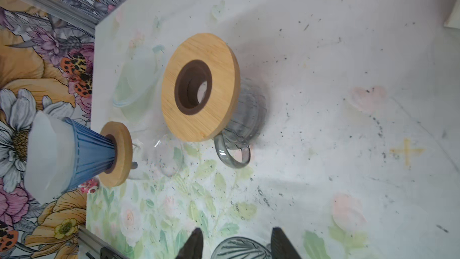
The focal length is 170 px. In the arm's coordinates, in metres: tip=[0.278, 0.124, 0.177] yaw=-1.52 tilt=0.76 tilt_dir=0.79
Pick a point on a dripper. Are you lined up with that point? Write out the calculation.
Dripper: pixel (90, 151)
Going straight down, the gripper lands at: (300, 185)
Gap right in the picture ≈ -0.233 m
Gap up in the picture ≈ 0.045 m
Picture right, in the arm's axes = (cos(yaw), sin(yaw)) = (cos(-1.52), sin(-1.52)) = (0.051, -0.999)
Picture up, in the arm's axes = (-sin(yaw), cos(yaw)) = (0.999, 0.051)
Move = gap right × picture right + gap up × picture up = -0.233 × (0.051, -0.999) + 0.045 × (0.999, 0.051) = (0.033, 0.235) m
Target = tip + move = (0.278, 0.124) + (0.033, 0.235) = (0.311, 0.359) m
Length of the move = √(0.033² + 0.235²) = 0.237 m
Lined up (within 0.02 m)? 0.237 ≥ 0.02, so no
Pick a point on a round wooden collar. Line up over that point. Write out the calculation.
Round wooden collar: pixel (118, 153)
Going straight down, the gripper lands at: (300, 185)
Gap right in the picture ≈ -0.239 m
Gap up in the picture ≈ 0.043 m
Picture right, in the arm's axes = (cos(yaw), sin(yaw)) = (cos(-1.52), sin(-1.52)) = (0.051, -0.999)
Picture up, in the arm's axes = (-sin(yaw), cos(yaw)) = (0.999, 0.051)
Move = gap right × picture right + gap up × picture up = -0.239 × (0.051, -0.999) + 0.043 × (0.999, 0.051) = (0.031, 0.241) m
Target = tip + move = (0.278, 0.124) + (0.031, 0.241) = (0.309, 0.365) m
Length of the move = √(0.031² + 0.241²) = 0.243 m
Lined up before the move (within 0.02 m)? 0.243 ≥ 0.02, so no
